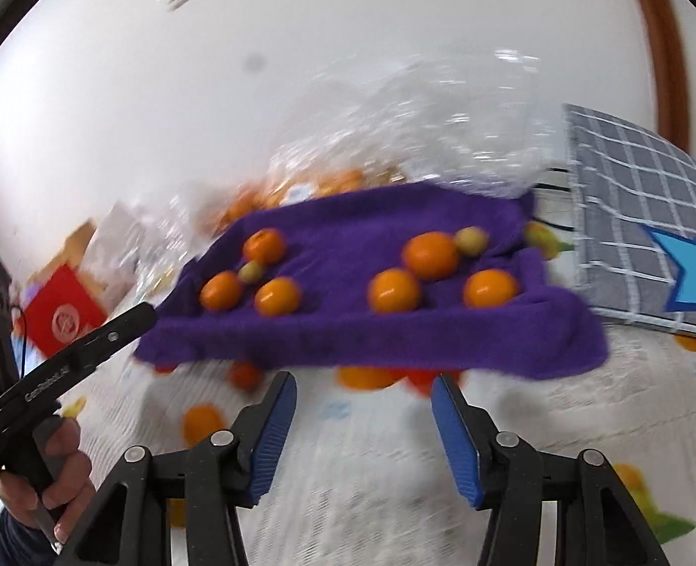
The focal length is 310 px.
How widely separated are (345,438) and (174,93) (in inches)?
26.95

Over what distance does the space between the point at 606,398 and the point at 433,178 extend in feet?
0.877

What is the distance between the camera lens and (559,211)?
266 millimetres

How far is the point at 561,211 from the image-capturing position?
0.265 m

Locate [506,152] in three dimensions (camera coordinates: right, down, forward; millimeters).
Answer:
(165, -141, 275)

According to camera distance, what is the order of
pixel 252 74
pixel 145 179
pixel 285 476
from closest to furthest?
pixel 285 476 → pixel 252 74 → pixel 145 179

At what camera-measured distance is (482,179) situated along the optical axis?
27.2 centimetres

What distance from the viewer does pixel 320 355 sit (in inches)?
7.73

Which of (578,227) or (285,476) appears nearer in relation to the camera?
(285,476)

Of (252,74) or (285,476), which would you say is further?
(252,74)

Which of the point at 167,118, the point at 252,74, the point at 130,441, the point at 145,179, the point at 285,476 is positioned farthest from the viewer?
the point at 145,179

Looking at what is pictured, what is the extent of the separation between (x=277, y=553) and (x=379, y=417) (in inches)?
3.83

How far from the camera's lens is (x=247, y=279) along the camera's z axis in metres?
0.298

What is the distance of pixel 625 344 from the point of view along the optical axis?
132 mm

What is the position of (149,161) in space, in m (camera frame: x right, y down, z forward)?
(-0.484, -0.301, 0.593)

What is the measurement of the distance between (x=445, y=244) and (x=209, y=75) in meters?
0.552

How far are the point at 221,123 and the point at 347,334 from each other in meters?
0.537

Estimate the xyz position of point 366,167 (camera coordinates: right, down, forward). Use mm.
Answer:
(25, -165, 416)

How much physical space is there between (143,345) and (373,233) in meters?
0.270

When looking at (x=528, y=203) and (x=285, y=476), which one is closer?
(x=285, y=476)

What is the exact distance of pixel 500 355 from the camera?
0.500 feet

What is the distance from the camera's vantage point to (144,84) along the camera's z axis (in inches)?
18.30

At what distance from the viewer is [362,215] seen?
0.345m
